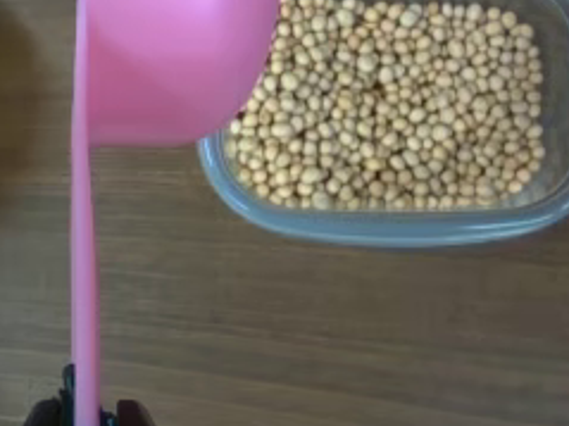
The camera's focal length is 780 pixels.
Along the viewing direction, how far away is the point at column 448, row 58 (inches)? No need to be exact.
14 in
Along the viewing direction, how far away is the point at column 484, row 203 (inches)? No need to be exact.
14 in
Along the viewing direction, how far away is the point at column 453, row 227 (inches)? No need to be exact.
13 in
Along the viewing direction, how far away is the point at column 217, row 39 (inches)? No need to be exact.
4 in
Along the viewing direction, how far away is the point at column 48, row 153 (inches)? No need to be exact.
16 in
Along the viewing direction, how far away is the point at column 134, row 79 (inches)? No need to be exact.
4 in
